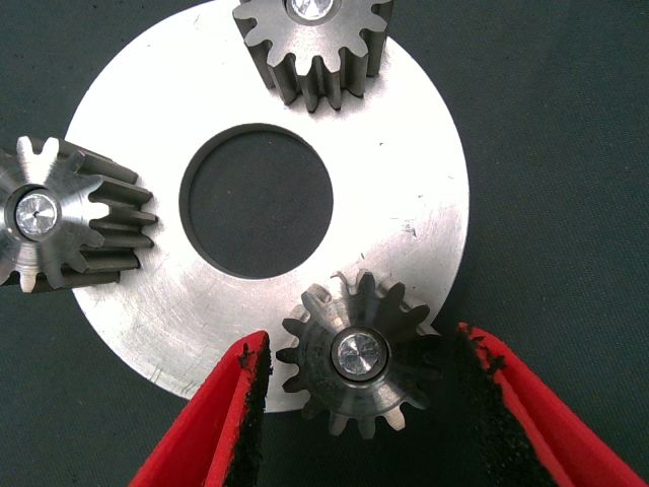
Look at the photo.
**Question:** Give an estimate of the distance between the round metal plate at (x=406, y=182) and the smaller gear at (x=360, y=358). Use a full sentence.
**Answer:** The 3D distance between the round metal plate at (x=406, y=182) and the smaller gear at (x=360, y=358) comes to 0.062 meters.

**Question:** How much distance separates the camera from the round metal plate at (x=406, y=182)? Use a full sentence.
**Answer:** From the look of it, the round metal plate at (x=406, y=182) is 0.130 meters from the camera.

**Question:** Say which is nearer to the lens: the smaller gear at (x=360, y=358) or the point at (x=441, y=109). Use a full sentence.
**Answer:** Comparing the smaller gear at (x=360, y=358) with the point at (x=441, y=109), the nearer to the camera is the smaller gear at (x=360, y=358).

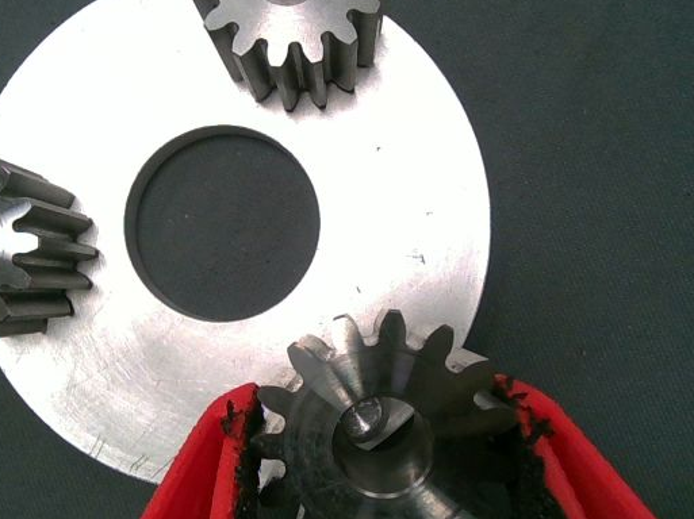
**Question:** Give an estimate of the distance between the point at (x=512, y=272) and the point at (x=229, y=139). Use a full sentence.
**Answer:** The 3D distance between the point at (x=512, y=272) and the point at (x=229, y=139) comes to 0.087 meters.

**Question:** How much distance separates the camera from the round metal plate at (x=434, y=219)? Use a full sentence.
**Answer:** From the look of it, the round metal plate at (x=434, y=219) is 0.140 meters from the camera.

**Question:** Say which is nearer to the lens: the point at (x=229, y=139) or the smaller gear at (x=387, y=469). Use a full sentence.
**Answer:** Comparing the point at (x=229, y=139) with the smaller gear at (x=387, y=469), the nearer to the camera is the smaller gear at (x=387, y=469).

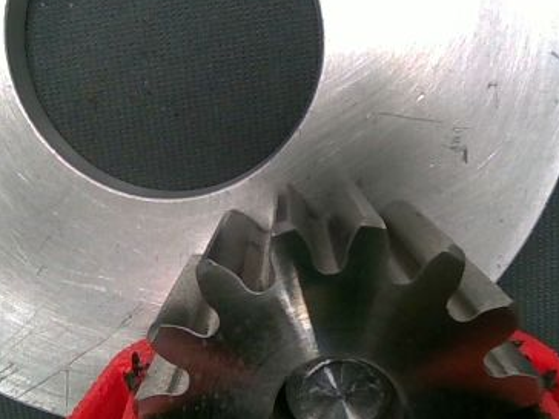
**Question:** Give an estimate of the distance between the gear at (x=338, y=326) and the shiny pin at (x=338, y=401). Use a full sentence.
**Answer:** The 3D distance between the gear at (x=338, y=326) and the shiny pin at (x=338, y=401) comes to 0.012 meters.

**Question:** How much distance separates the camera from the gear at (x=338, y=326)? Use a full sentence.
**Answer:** From the look of it, the gear at (x=338, y=326) is 0.069 meters from the camera.

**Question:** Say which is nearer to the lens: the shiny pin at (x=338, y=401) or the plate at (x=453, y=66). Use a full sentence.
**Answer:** Comparing the shiny pin at (x=338, y=401) with the plate at (x=453, y=66), the nearer to the camera is the shiny pin.

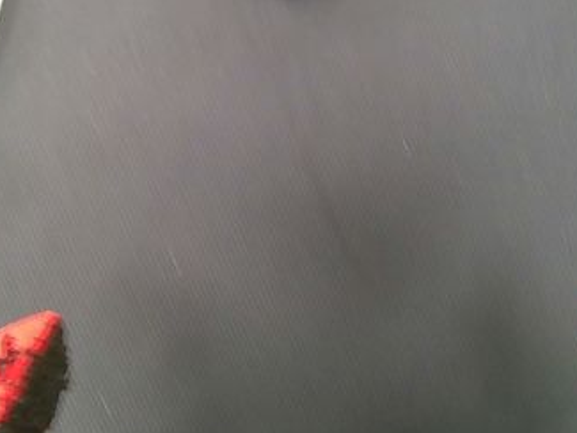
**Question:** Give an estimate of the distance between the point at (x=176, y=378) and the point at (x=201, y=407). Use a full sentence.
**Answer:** The 3D distance between the point at (x=176, y=378) and the point at (x=201, y=407) comes to 0.010 meters.

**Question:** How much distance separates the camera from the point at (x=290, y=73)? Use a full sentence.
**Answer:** From the look of it, the point at (x=290, y=73) is 0.164 meters from the camera.

